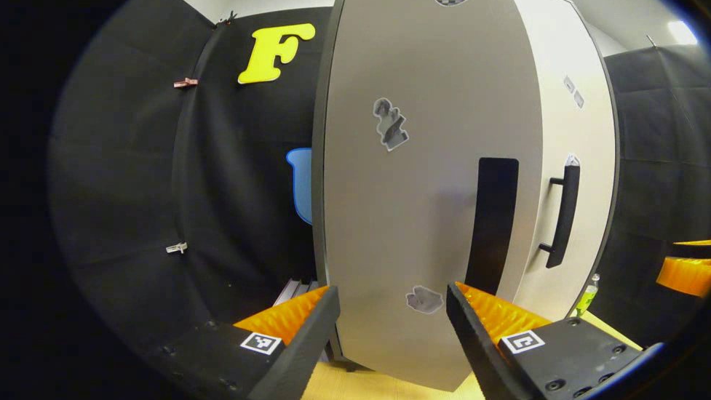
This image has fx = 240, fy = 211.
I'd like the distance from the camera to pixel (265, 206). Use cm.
84.7 centimetres.

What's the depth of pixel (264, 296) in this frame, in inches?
35.5 inches.

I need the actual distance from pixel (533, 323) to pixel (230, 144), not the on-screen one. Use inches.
37.4 inches.

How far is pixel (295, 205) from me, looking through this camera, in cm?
86.6 centimetres.

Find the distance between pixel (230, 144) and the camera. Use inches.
30.5 inches.

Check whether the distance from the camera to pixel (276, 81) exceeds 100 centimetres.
No.

